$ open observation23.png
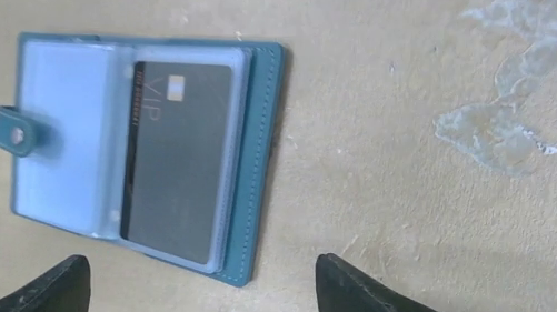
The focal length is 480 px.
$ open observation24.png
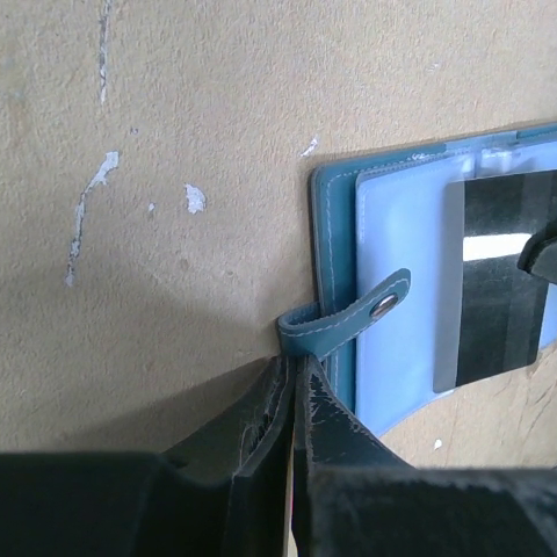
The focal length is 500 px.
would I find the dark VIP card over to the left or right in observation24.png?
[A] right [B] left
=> A
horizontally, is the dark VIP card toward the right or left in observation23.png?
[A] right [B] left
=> B
